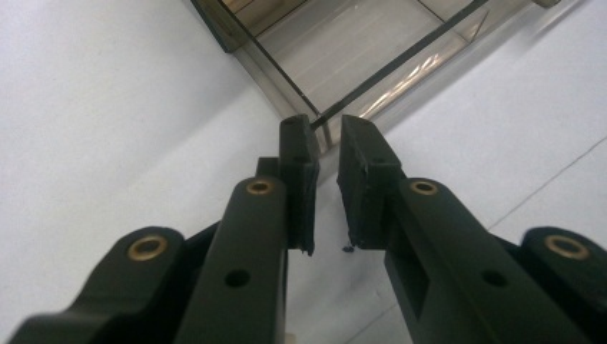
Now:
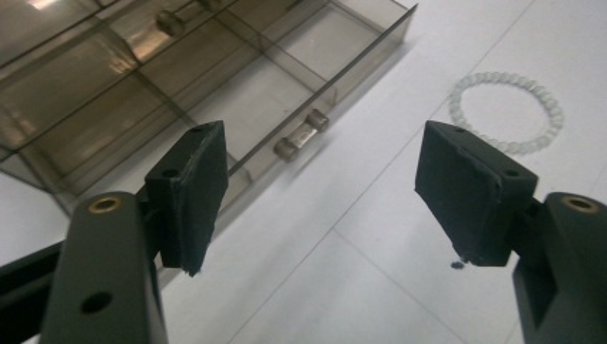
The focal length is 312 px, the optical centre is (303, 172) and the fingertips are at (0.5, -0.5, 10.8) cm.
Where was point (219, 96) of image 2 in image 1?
out of view
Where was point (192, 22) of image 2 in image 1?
out of view
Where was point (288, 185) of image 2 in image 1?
[527, 49]
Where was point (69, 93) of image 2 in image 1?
out of view
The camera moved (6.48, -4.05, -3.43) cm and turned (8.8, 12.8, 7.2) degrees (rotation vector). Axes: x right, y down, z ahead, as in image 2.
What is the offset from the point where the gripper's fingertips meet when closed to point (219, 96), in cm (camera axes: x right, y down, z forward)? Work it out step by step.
In image 1: out of view, so can't triangulate
Depth by eye ≈ 20.3 cm
Right of the camera = (x - centre x) * depth / focal length = (219 - 303) * 20.3 / 312 = -5.5 cm
Down from the camera = (y - centre y) * depth / focal length = (96 - 172) * 20.3 / 312 = -4.9 cm
Offset = (right, down, depth) - fingertips = (-5.5, -4.9, 20.3) - (0.5, -0.5, 10.8) = (-6.0, -4.4, 9.5) cm
Would closing now pinch that exact spot? no
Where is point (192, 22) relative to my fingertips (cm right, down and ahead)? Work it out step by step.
In image 1: out of view, so can't triangulate
Depth by eye ≈ 16.4 cm
Right of the camera = (x - centre x) * depth / focal length = (192 - 303) * 16.4 / 312 = -5.8 cm
Down from the camera = (y - centre y) * depth / focal length = (22 - 172) * 16.4 / 312 = -7.9 cm
Offset = (right, down, depth) - fingertips = (-5.8, -7.9, 16.4) - (0.5, -0.5, 10.8) = (-6.3, -7.4, 5.6) cm
Would closing now pinch that exact spot? no
